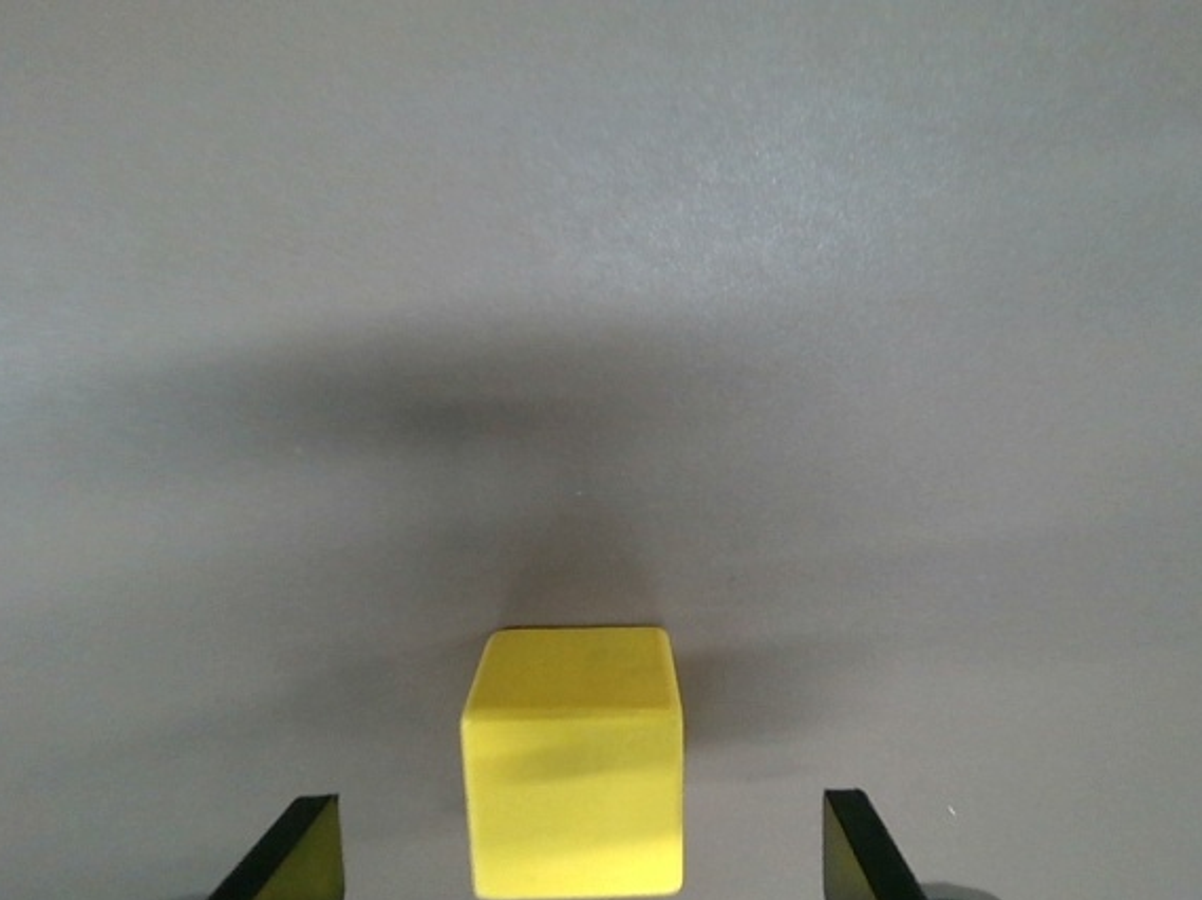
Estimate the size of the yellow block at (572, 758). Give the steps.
Physical size ~ 6.5 cm
Edge pixels: (568, 628), (577, 896)
Size in the image = sqrt((577 - 568)**2 + (896 - 628)**2) = 268 px
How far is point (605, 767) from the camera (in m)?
0.181
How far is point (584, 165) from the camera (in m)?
0.195
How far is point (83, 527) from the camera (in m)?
0.212
